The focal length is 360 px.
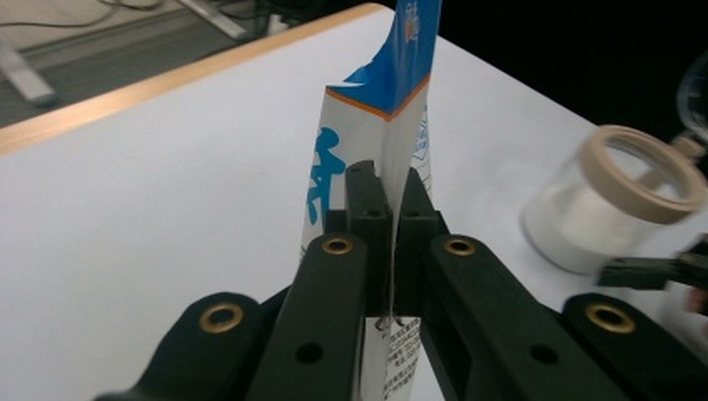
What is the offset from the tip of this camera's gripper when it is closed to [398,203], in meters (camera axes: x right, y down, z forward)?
(0.006, 0.005, -0.019)

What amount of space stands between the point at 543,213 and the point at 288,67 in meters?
0.289

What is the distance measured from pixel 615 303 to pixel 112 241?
0.868 feet

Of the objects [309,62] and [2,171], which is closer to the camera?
[2,171]

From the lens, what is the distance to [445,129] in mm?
378

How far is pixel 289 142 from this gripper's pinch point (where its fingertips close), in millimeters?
227

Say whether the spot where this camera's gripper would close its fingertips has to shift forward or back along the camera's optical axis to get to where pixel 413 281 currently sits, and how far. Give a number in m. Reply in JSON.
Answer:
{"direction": "back", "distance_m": 0.019}

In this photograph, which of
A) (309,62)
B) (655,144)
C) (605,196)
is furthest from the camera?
(309,62)

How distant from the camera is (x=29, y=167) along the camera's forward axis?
255mm

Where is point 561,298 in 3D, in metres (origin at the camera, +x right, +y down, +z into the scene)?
(0.159, 0.075, 0.276)

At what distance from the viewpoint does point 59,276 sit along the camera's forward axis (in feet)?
0.702

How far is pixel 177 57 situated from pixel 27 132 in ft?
4.338

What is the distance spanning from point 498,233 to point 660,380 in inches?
10.50

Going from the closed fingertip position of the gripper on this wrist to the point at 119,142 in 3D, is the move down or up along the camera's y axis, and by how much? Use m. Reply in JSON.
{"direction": "up", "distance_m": 0.041}

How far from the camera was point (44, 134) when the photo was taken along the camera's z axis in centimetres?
29.2

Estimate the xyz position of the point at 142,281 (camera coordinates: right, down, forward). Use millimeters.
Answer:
(-130, 50, 222)

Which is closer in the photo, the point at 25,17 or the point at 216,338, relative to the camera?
the point at 216,338

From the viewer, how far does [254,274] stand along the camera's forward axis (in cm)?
23.9

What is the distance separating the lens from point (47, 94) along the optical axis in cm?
114.1

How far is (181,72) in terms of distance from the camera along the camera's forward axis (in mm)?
374

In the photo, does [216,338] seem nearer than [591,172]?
Yes

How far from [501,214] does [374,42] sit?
276 millimetres

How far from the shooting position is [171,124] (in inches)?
12.07

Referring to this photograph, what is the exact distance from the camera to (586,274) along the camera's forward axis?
0.295 metres

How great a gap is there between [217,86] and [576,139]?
0.397 metres

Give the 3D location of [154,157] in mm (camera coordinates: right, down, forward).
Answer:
(-156, -34, 282)

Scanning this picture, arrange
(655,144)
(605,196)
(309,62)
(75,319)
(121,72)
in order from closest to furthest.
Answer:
(75,319), (605,196), (655,144), (309,62), (121,72)
